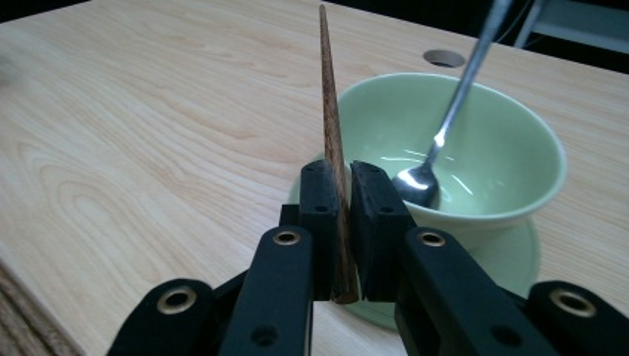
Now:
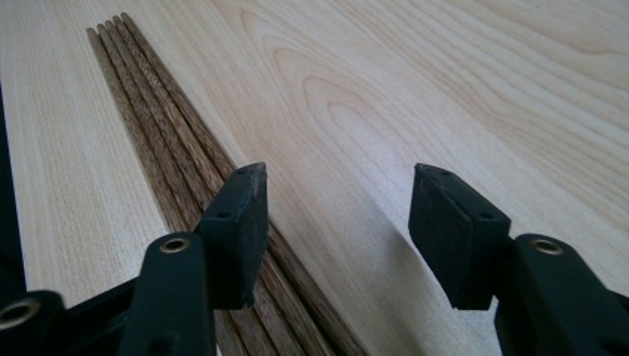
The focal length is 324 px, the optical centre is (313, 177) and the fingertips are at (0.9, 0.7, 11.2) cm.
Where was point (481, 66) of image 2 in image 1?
[179, 155]
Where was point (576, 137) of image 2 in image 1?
[219, 186]
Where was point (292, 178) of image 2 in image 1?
[37, 248]
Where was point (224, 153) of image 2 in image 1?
out of view
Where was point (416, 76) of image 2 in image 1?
[137, 169]
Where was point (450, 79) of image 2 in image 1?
[158, 167]
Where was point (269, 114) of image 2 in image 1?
[27, 212]
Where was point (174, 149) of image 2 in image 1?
out of view
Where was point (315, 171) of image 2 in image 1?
[55, 240]
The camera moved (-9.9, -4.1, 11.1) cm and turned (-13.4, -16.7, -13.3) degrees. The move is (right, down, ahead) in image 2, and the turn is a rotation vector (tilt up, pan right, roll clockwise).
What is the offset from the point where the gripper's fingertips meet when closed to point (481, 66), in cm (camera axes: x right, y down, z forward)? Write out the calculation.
Match in image 1: (179, 155)
Lens distortion: small
Corrected for the turn = (179, 155) rotated by (13.4, 16.7, 13.3) degrees = (293, 61)
Parallax in x = 293 - 481 = -188 px
Pixels from centre = 293 - 313 = -20 px
Depth = (focal length * move right - pixels from centre * move ahead) / parallax = (324 * (-9.9) - (-20) * 11.1) / (-188) = (-3207.6 - (-222)) / (-188) = -2985.6 / (-188) = 15.9 cm
Right of the camera = (x - centre x) * depth / focal length = (481 - 313) * 15.9 / 324 = 8.2 cm
Down from the camera = (y - centre y) * depth / focal length = (66 - 177) * 15.9 / 324 = -5.4 cm
From the fingertips = (right, down, depth) - fingertips = (8.2, -5.4, 15.9) - (0.9, 0.7, 11.2) = (7.3, -6.1, 4.7) cm
Between the fingers? no
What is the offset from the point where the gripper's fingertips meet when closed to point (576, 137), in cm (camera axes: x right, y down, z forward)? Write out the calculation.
Match in image 1: (219, 186)
Lens distortion: small
Corrected for the turn = (219, 186) rotated by (13.4, 16.7, 13.3) degrees = (324, 100)
Parallax in x = 324 - 576 = -252 px
Pixels from centre = 324 - 313 = 11 px
Depth = (focal length * move right - pixels from centre * move ahead) / parallax = (324 * (-9.9) - 11 * 11.1) / (-252) = (-3207.6 - 122.1) / (-252) = -3329.7 / (-252) = 13.2 cm
Right of the camera = (x - centre x) * depth / focal length = (576 - 313) * 13.2 / 324 = 10.7 cm
Down from the camera = (y - centre y) * depth / focal length = (137 - 177) * 13.2 / 324 = -1.6 cm
From the fingertips = (right, down, depth) - fingertips = (10.7, -1.6, 13.2) - (0.9, 0.7, 11.2) = (9.8, -2.3, 2.0) cm
Between the fingers? no
